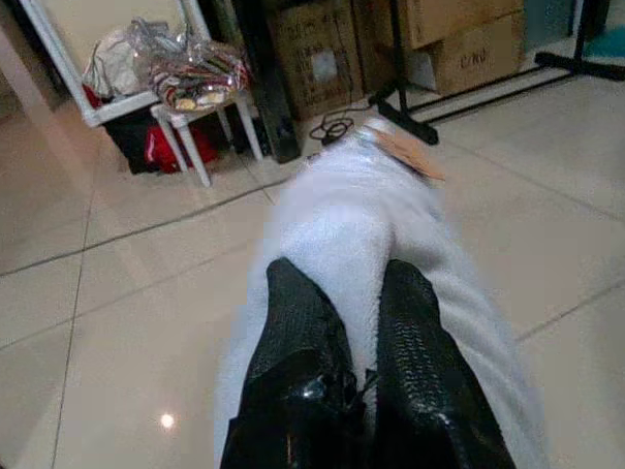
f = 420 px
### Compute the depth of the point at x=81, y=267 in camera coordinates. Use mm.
Its depth is about 1102 mm.

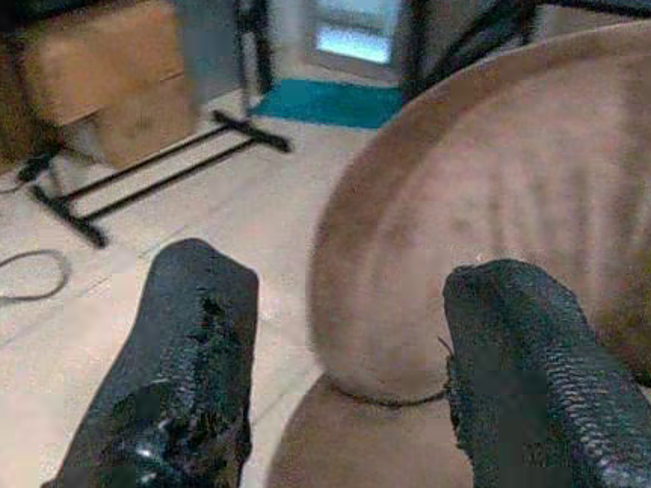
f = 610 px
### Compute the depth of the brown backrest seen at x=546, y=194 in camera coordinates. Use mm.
Its depth is about 592 mm.

